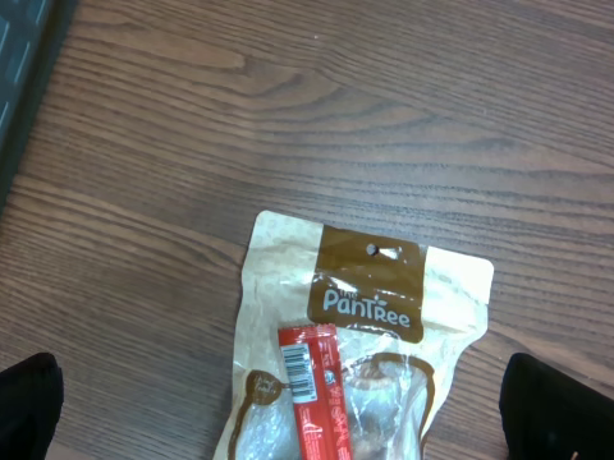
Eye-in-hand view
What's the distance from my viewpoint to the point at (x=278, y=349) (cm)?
Its depth is about 24.8cm.
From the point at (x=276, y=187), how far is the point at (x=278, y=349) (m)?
roughly 0.103m
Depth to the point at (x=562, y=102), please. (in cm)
Close to 28.9cm.
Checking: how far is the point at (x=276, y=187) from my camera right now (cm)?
About 27.4cm.
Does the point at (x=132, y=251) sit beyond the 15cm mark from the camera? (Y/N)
Y
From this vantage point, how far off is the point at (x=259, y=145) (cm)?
It's 27.5cm away.
